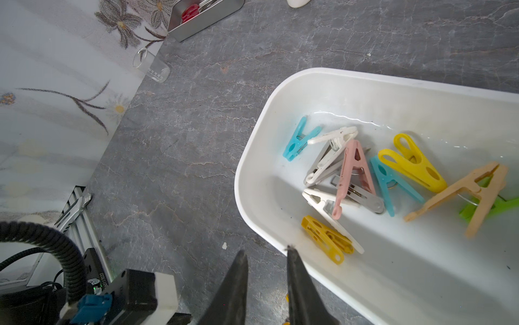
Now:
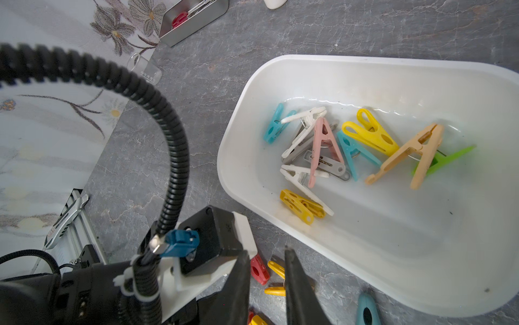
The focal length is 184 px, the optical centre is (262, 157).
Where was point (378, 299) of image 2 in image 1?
out of view
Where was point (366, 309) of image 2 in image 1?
out of view
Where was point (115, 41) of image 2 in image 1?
[121, 32]
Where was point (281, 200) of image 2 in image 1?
[303, 228]
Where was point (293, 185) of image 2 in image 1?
[317, 213]
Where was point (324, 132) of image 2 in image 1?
[357, 158]
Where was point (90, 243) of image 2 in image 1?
[92, 246]
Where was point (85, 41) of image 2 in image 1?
[89, 32]
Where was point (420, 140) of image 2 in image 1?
[476, 180]
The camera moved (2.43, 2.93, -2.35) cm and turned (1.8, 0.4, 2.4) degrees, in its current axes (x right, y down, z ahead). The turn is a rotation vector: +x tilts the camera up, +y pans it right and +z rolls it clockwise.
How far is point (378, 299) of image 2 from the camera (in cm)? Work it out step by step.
Match in image 1: out of view, so can't triangulate
Depth by eye ≈ 17.2 cm
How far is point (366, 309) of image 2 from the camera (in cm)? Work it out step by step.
Match in image 1: out of view, so can't triangulate
Depth by eye ≈ 16.6 cm
